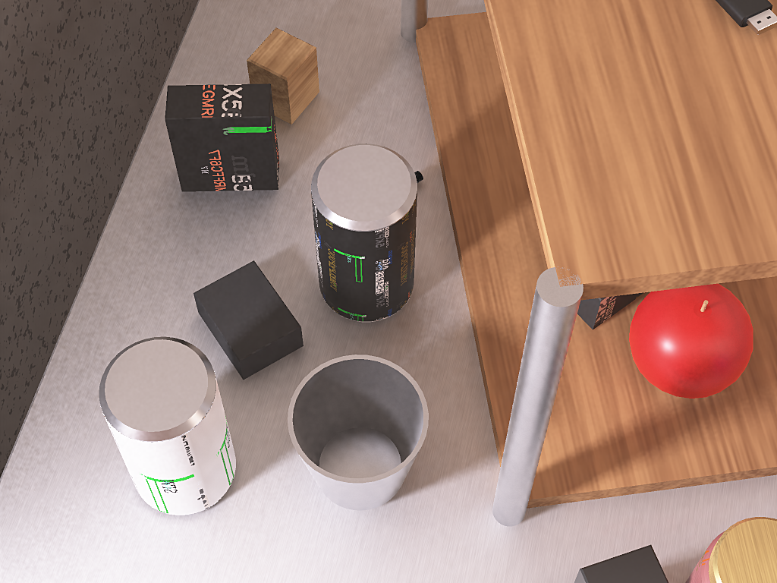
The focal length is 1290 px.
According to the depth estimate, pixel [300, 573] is 31.4 inches from the camera.
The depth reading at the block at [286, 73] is 36.7 inches.
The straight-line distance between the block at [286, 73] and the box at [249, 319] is 7.6 inches.
